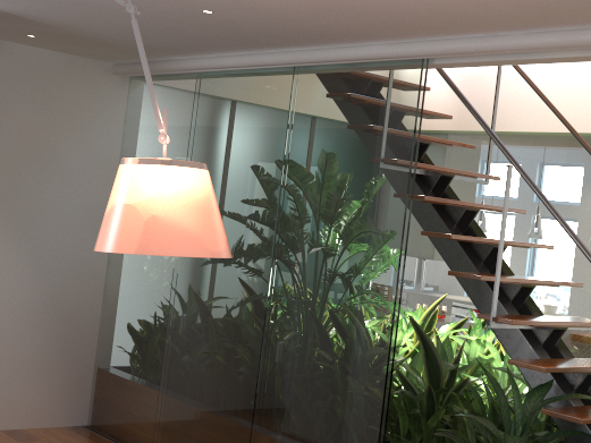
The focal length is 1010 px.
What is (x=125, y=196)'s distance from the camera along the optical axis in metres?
2.51

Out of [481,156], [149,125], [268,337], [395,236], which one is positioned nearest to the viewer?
[395,236]

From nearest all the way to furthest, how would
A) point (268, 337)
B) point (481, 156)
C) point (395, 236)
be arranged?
point (395, 236)
point (268, 337)
point (481, 156)

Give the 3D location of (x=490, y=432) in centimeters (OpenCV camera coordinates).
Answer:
(89, 96, 457)

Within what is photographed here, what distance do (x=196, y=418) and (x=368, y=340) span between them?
56.5 inches

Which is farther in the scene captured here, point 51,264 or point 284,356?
point 51,264

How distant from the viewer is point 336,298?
188 inches

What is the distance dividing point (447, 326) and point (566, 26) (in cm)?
349

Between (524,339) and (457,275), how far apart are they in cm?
42

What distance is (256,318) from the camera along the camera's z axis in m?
5.24

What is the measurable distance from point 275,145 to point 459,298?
2.73 m

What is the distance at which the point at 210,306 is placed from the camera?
18.3ft

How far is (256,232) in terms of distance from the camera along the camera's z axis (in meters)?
5.30

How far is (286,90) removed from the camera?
521 centimetres

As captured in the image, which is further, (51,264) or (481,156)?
(481,156)

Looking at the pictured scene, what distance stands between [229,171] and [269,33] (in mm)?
1096

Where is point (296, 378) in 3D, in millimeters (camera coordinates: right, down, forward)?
(7, 771, 4952)

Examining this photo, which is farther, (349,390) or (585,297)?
(585,297)

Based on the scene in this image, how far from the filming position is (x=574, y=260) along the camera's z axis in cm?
667

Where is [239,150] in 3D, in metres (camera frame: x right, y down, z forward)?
(-0.30, -0.39, 5.49)

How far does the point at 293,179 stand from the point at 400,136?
0.78 metres

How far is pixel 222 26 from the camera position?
463 cm

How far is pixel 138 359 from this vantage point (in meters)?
6.18
